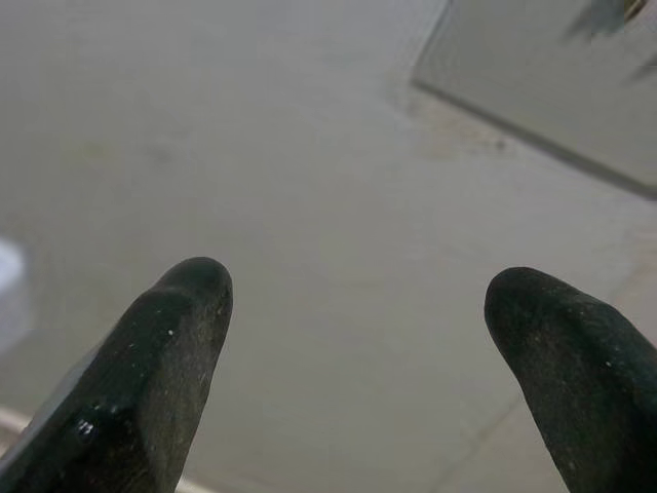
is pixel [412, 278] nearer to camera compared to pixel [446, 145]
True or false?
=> False
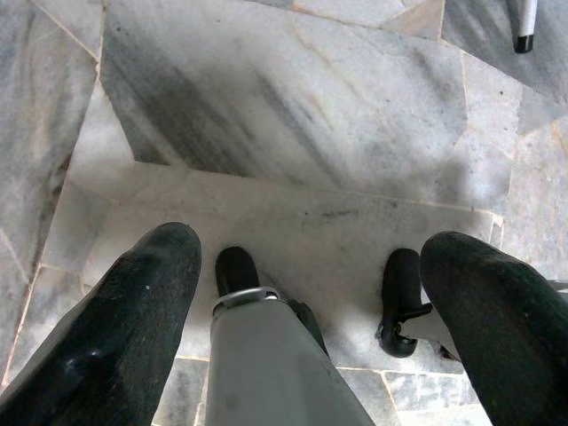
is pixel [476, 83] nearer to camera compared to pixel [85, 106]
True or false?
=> False
